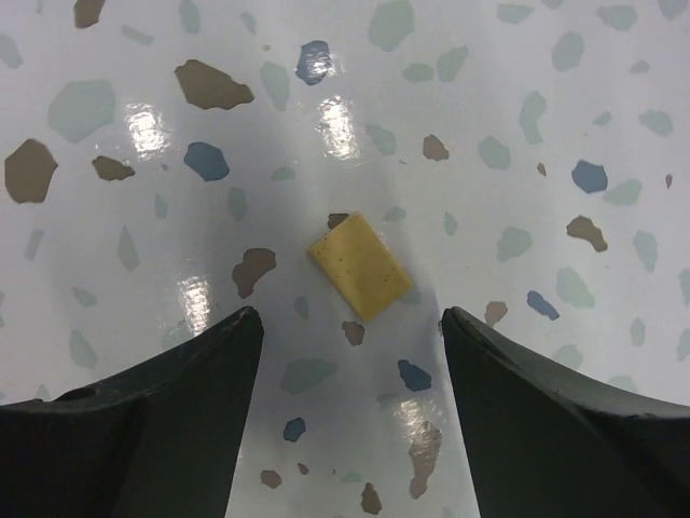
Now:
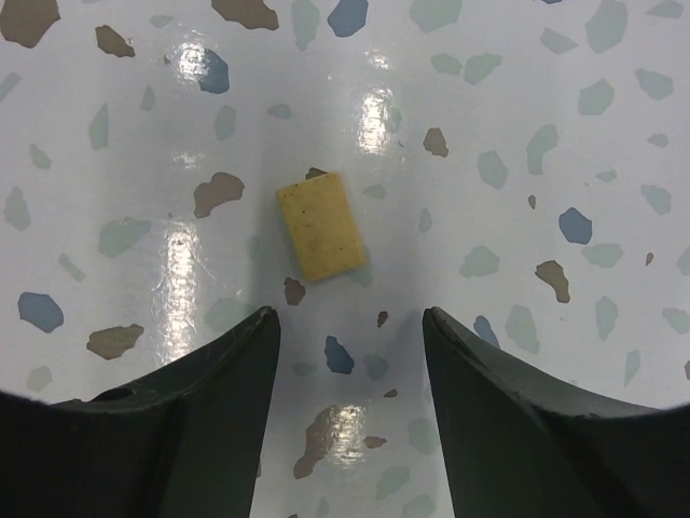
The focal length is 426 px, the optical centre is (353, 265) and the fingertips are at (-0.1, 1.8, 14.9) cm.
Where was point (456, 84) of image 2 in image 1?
[434, 88]
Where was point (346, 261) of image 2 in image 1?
[395, 289]
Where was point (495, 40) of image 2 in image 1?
[456, 33]
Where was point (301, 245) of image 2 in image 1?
[349, 290]
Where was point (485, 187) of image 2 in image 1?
[493, 171]
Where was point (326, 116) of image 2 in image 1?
[325, 162]
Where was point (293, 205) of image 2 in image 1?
[329, 257]
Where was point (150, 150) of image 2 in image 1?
[179, 253]
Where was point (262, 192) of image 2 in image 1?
[294, 254]
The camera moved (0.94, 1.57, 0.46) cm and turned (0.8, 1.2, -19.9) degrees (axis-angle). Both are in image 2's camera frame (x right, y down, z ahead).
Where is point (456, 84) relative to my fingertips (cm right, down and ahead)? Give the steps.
Match in image 1: (434, 88)
Lens distortion: small
Corrected for the turn = (434, 88) rotated by (-0.8, -1.2, 19.9) degrees = (478, 132)
Disparity in y = 132 - 84 = 48 px
Pixels from centre = 132 - 265 = -133 px
Depth = (focal length × move down - pixels from centre × move ahead) / disparity = (426 × 1.57 - (-133) × 0.46) / 48 = (668.82 - (-61.18)) / 48 = 730 / 48 = 15.2 cm
Right of the camera = (x - centre x) × depth / focal length = (456 - 353) × 15.2 / 426 = 3.7 cm
Down from the camera = (y - centre y) × depth / focal length = (84 - 265) × 15.2 / 426 = -6.5 cm
From the fingertips = (right, down, depth) - fingertips = (3.7, -6.5, 15.2) - (-0.1, 1.8, 14.9) = (3.8, -8.3, 0.3) cm
If I closed now, would that point be between the fingertips? no
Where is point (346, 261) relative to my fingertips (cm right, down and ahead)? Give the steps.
Match in image 1: (395, 289)
Lens distortion: small
Corrected for the turn = (395, 289) rotated by (-0.8, -1.2, 19.9) degrees = (375, 306)
Disparity in y = 306 - 261 = 45 px
Pixels from centre = 306 - 265 = 41 px
Depth = (focal length × move down - pixels from centre × move ahead) / disparity = (426 × 1.57 - 41 × 0.46) / 45 = (668.82 - 18.86) / 45 = 649.96 / 45 = 14.4 cm
Right of the camera = (x - centre x) × depth / focal length = (346 - 353) × 14.4 / 426 = -0.2 cm
Down from the camera = (y - centre y) × depth / focal length = (261 - 265) × 14.4 / 426 = -0.1 cm
From the fingertips = (right, down, depth) - fingertips = (-0.2, -0.1, 14.4) - (-0.1, 1.8, 14.9) = (-0.1, -1.9, -0.5) cm
If I closed now, would that point be between the fingertips? maybe
